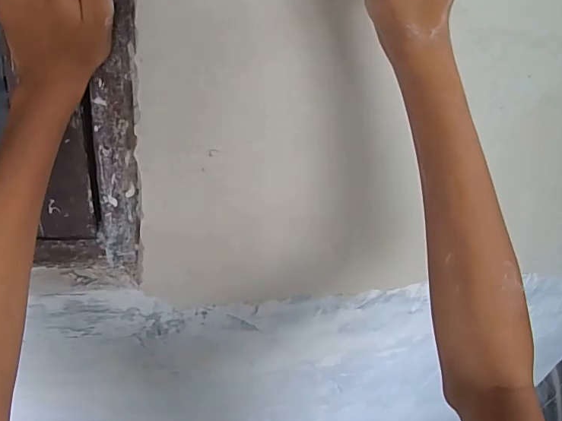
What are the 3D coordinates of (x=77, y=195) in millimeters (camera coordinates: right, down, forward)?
(-180, -13, 388)

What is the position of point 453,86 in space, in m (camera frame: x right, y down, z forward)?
(0.091, -0.062, 0.224)

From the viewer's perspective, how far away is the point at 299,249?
17.70 inches

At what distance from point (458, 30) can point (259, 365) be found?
44.2cm

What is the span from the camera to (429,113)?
23.2cm

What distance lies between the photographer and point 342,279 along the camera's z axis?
19.57 inches

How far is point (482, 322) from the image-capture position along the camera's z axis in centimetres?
26.0

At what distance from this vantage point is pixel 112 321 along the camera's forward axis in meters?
0.45

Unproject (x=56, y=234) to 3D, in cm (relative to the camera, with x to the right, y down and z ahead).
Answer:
(-21.2, 2.4, 40.6)

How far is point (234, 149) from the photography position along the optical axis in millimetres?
357

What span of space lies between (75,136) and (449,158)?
0.28 m

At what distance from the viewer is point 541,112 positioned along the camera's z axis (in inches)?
16.45

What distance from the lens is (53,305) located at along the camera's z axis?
0.41 meters

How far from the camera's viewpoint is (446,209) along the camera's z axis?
0.25m
